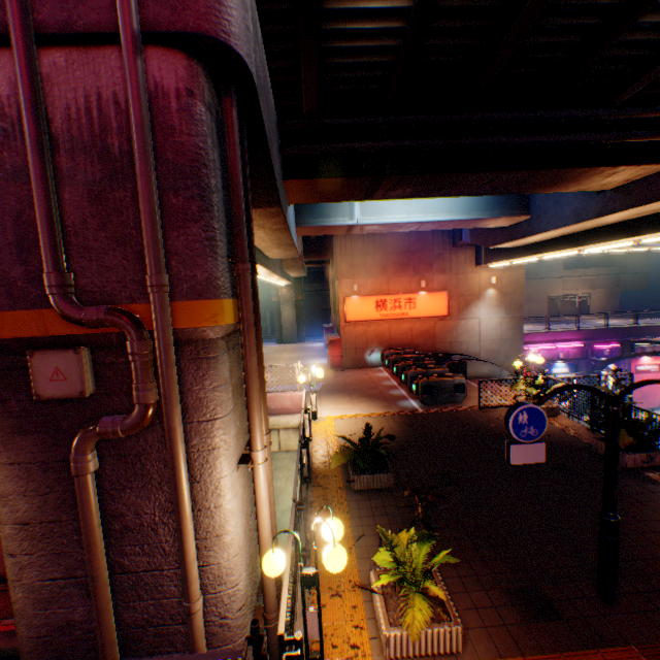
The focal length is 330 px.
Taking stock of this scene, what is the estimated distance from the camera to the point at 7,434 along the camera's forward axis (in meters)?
4.05

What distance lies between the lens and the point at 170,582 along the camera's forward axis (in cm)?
435

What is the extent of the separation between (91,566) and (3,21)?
611 cm

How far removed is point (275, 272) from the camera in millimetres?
18109

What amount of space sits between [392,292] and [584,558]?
16.8 metres

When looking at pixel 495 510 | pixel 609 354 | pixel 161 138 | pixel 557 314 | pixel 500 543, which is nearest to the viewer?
pixel 161 138

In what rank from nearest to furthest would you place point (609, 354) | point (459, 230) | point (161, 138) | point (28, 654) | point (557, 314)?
point (161, 138)
point (28, 654)
point (459, 230)
point (609, 354)
point (557, 314)

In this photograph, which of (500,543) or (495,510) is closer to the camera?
(500,543)

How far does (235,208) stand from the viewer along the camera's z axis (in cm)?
432

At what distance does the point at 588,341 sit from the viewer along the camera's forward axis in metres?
26.6

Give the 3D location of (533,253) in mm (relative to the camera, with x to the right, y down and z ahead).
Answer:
(9648, -3640, 15633)

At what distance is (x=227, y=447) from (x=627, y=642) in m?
6.01

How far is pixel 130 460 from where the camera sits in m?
4.16

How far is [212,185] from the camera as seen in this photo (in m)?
3.99

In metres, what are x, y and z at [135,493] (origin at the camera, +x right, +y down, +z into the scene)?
(-2.48, 2.08, 4.21)

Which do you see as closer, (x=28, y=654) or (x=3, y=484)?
(x=3, y=484)

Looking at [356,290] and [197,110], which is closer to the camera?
[197,110]

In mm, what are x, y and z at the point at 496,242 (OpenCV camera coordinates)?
(8130, -4254, 16109)

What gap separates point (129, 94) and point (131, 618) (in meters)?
6.37

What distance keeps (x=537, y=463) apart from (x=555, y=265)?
48.2 m

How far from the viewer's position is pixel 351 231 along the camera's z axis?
14.7 m

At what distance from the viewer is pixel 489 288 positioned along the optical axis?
853 inches

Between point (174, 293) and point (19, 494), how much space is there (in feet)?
10.6
